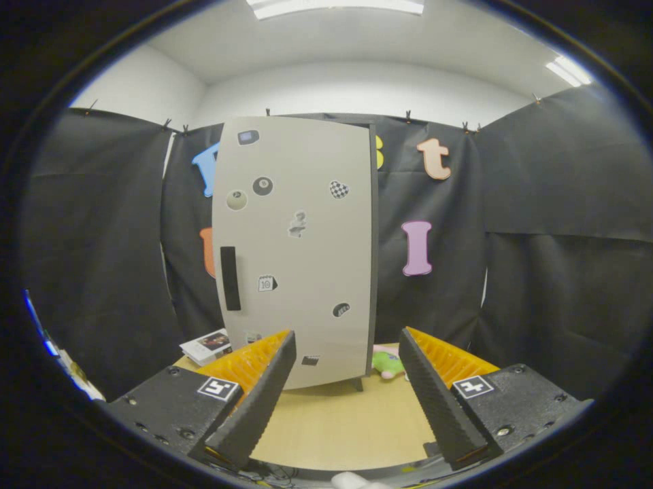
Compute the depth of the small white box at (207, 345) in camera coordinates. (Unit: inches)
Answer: Approx. 28.0 inches
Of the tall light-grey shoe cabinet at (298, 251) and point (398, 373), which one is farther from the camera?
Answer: Point (398, 373)
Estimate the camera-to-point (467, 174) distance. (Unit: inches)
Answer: Approx. 39.0 inches
